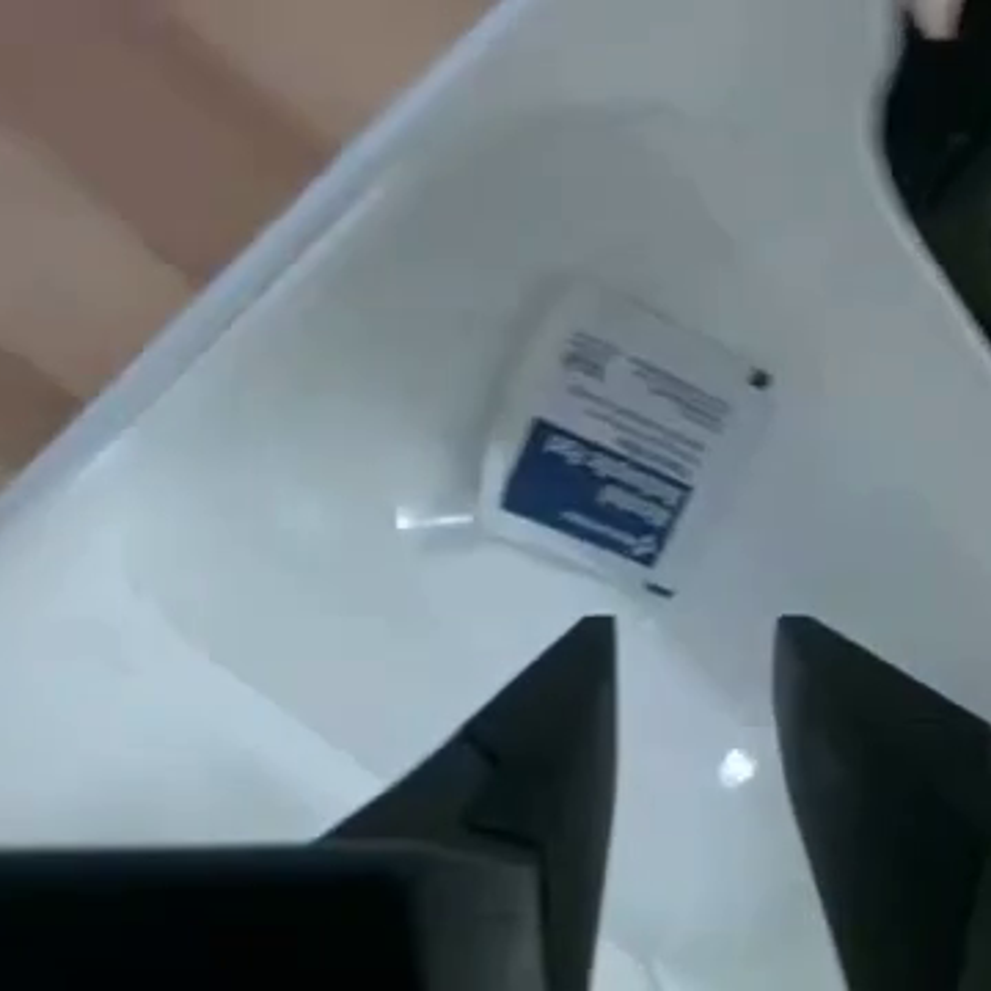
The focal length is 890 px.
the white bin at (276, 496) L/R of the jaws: left
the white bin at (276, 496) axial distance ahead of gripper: 0.06 m
